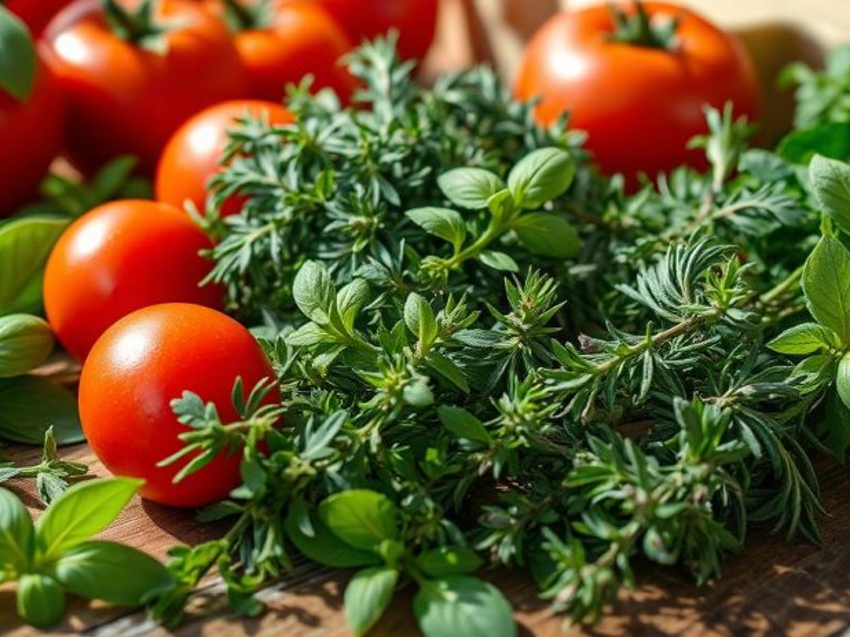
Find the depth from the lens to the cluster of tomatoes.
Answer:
approx. 55.0 cm
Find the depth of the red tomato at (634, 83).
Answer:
approx. 53.4 cm
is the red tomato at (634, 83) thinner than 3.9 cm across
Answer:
no
